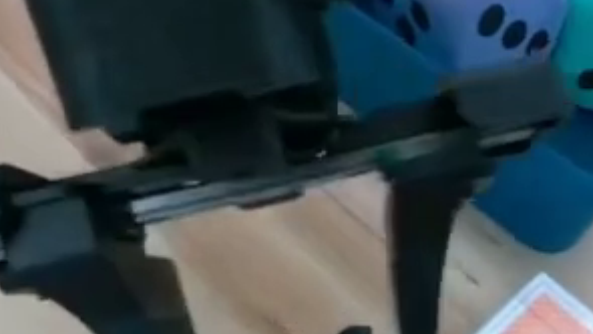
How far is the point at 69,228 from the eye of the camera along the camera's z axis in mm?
179

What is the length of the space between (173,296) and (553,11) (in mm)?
233

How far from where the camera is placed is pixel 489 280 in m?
0.30

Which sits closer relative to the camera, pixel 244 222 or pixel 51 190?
pixel 51 190

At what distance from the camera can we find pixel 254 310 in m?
0.28

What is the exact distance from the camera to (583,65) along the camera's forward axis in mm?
344

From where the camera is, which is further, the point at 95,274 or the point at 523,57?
the point at 523,57

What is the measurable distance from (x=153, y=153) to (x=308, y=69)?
2.62 inches

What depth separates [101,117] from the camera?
13.9 centimetres

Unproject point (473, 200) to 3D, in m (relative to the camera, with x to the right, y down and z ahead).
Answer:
(0.090, 0.016, 0.325)

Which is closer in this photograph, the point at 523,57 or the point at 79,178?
the point at 79,178

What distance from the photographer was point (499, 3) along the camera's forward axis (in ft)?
1.03

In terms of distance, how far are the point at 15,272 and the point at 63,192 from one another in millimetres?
23

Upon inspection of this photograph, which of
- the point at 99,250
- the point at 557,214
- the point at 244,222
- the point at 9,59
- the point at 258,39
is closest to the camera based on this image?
the point at 258,39

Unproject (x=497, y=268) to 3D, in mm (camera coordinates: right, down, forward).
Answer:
(97, 48, 303)

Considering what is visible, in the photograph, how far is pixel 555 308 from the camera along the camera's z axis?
267mm

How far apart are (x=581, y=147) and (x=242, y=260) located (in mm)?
202

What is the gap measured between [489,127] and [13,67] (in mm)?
285

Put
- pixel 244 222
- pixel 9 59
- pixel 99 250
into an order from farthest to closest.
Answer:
pixel 9 59
pixel 244 222
pixel 99 250

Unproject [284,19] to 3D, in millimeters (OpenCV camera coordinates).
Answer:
(-1, -29, 136)

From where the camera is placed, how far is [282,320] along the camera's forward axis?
281 mm

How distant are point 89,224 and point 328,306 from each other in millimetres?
133

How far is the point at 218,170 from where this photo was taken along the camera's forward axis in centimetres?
18.3
